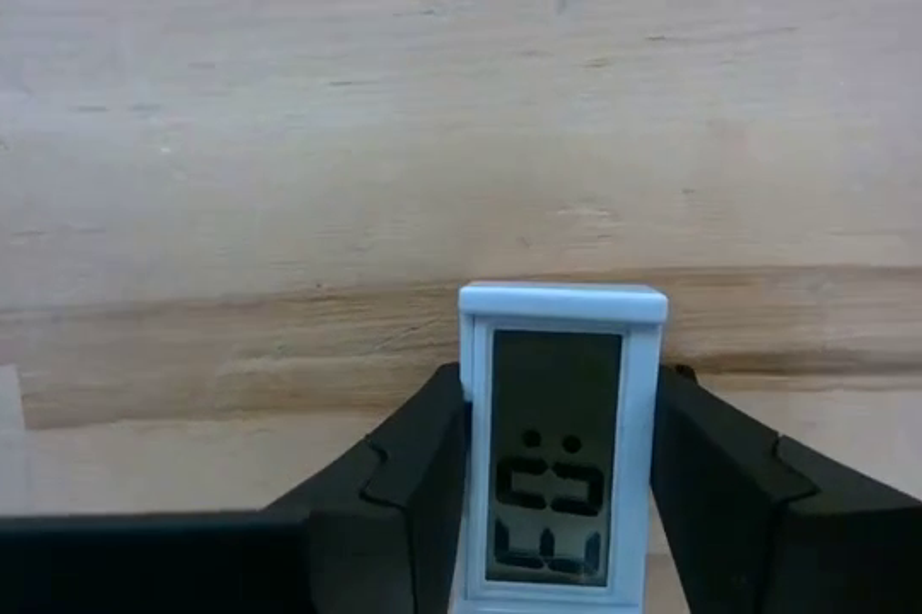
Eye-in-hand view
(1) What distance separates the grey display at (555,367) from the camera? (in inches)
Solution: Depth: 3.6 inches.
(2) Can you estimate how wide the grey display at (555,367) actually is? (in inches)
Solution: Close to 0.8 inches.
(3) Measure longest side of the grey display at (555,367). (in inches)
Solution: It measures roughly 1.7 inches.
